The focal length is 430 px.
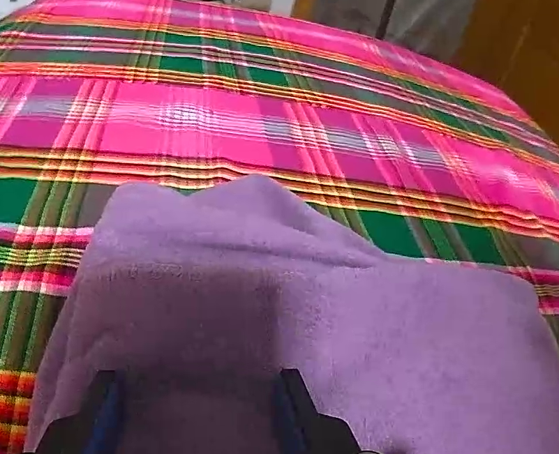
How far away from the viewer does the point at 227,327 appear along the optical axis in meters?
0.126

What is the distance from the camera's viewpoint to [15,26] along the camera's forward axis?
354 millimetres

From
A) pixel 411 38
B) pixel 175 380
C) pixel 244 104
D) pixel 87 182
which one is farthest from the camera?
pixel 411 38

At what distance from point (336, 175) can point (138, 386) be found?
0.203m

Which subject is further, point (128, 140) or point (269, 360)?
point (128, 140)

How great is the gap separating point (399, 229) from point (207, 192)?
0.124m

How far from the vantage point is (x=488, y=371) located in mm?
138

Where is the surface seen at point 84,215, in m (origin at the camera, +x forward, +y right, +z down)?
(0.194, -0.094, -0.007)

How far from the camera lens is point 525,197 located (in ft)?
1.186

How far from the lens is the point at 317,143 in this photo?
0.307 meters

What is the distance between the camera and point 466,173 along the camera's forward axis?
34.9 centimetres

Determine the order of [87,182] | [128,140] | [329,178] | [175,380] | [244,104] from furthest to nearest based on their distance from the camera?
[244,104]
[329,178]
[128,140]
[87,182]
[175,380]

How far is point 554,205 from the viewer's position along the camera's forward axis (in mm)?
377

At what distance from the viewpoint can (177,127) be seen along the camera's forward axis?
0.274 m

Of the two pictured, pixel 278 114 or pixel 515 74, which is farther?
pixel 515 74

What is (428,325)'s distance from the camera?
0.475 feet

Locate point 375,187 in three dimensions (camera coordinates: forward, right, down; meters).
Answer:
(0.284, 0.065, -0.027)

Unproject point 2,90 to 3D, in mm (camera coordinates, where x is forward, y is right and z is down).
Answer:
(262, -201, -110)

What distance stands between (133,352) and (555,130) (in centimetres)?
142.7

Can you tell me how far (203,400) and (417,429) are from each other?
0.066m

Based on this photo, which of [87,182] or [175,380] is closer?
[175,380]

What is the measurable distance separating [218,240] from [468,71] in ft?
6.040

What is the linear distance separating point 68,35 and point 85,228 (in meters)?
0.286
